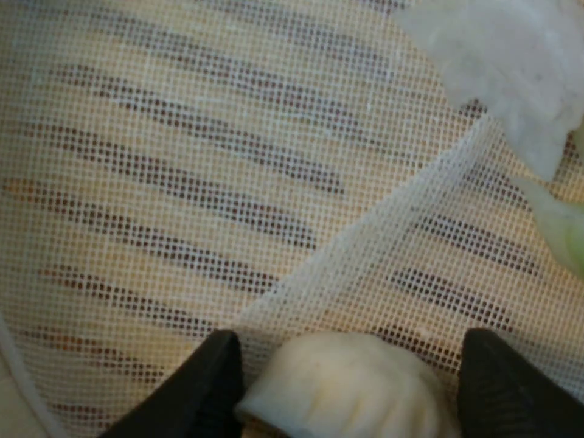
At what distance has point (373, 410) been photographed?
10.1 cm

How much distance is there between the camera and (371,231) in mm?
117

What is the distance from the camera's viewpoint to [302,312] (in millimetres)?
121

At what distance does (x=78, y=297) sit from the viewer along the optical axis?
0.401ft

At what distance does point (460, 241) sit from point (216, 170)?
2.18 inches

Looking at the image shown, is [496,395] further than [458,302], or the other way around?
[458,302]

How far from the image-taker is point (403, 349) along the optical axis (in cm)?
11.7

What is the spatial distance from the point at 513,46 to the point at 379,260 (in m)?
0.052

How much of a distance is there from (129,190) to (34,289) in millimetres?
29

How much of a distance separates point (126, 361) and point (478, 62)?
98 millimetres

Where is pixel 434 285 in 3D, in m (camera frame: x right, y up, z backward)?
(0.031, -0.015, -0.119)

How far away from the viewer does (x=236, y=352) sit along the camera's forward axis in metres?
0.111

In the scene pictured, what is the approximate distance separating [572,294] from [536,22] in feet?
0.190

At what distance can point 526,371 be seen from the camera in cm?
9.1

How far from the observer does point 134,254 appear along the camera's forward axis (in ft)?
0.400

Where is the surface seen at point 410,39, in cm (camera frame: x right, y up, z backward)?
(2.5, 3.8, -11.6)

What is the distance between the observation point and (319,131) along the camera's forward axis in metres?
0.118

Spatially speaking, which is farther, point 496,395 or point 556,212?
point 556,212

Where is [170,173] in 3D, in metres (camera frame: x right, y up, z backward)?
(-0.026, 0.010, -0.121)
